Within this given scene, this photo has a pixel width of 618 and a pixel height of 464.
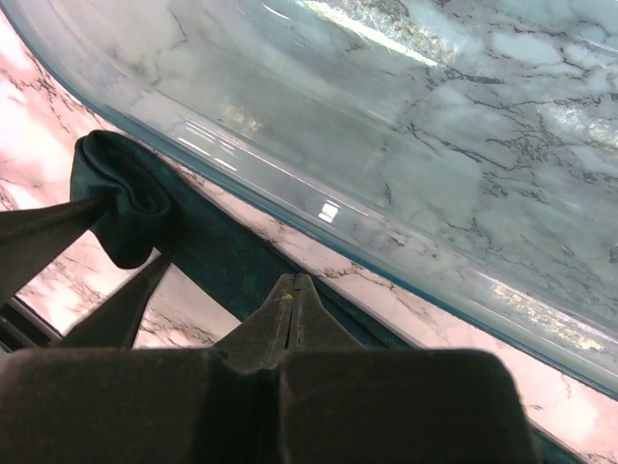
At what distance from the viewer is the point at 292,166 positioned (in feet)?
0.60

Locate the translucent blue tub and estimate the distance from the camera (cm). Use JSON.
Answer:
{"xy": [386, 127], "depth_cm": 16.1}

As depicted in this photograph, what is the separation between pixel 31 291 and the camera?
0.969 ft

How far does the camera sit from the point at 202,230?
205mm

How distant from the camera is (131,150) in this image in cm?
20.4

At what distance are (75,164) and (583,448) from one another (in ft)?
0.94

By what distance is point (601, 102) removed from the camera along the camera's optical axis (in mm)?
132

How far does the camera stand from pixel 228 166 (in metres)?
0.20

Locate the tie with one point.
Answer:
(217,247)

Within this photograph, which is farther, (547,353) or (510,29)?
(547,353)

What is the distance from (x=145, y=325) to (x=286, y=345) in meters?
0.21

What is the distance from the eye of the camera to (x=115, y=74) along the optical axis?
201 mm

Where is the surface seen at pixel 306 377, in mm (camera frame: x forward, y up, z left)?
(33, -13, 0)

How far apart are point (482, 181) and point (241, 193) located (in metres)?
0.11

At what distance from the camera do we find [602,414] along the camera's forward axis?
168mm

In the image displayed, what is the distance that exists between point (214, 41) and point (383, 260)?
5.12 inches

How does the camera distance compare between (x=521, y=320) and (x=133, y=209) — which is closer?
(x=521, y=320)

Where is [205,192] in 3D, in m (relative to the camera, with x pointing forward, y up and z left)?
(0.204, 0.022, 0.057)

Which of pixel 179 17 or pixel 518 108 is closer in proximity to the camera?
pixel 518 108
